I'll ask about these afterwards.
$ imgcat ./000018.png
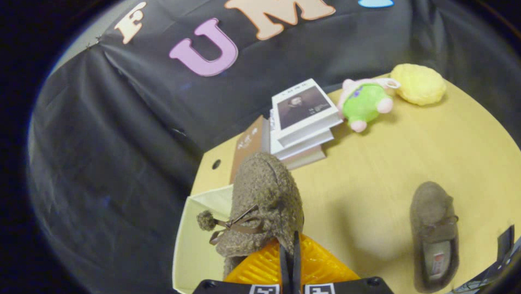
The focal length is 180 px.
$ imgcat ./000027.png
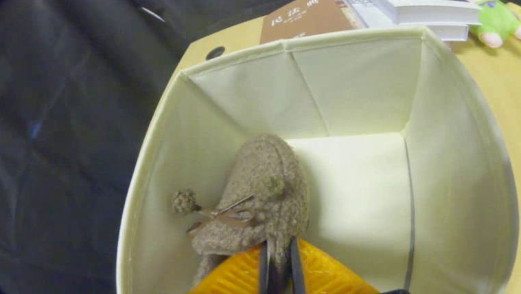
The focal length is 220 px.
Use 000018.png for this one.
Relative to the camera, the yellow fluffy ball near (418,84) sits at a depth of 314 mm.
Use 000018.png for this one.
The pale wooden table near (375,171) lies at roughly 333 mm from the camera.
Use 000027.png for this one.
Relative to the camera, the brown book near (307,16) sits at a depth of 329 mm.
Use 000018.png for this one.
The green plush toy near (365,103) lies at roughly 383 mm from the camera.
